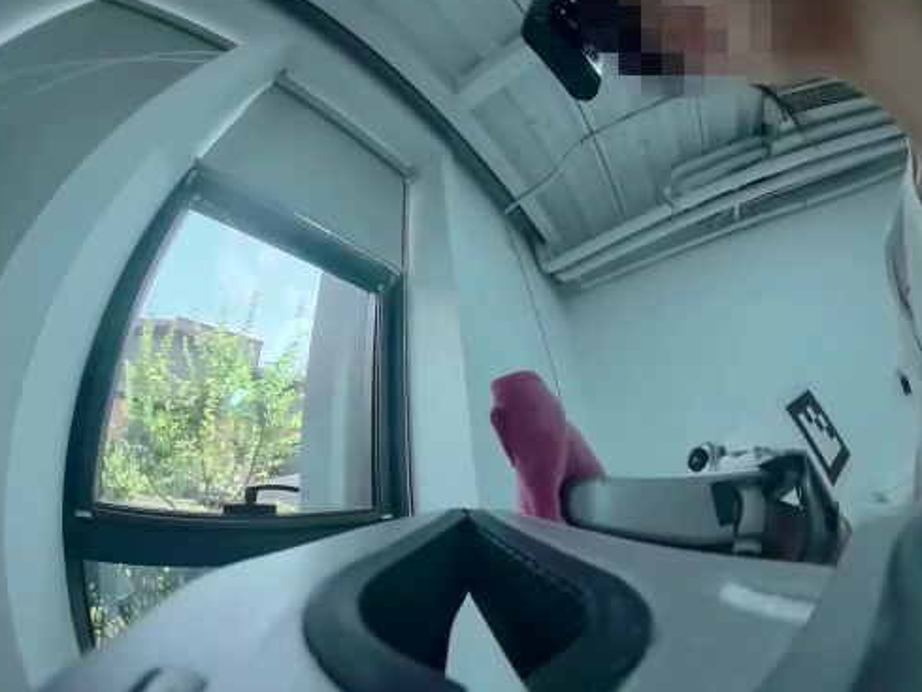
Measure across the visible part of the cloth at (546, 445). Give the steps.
Actual span ≈ 5.8 cm
Edges: (521, 371), (563, 494)
Span in the image = √((563 - 521)² + (494 - 371)²) = 130 px
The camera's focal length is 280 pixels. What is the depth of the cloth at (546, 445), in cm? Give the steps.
Depth = focal length · actual span / span in the image = 280 · 5.8 / 130 = 12.5 cm
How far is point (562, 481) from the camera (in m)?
0.116
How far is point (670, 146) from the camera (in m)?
1.346
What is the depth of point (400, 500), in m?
0.742
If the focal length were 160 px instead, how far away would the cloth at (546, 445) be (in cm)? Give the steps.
Depth = focal length · actual span / span in the image = 160 · 5.8 / 130 = 7.1 cm
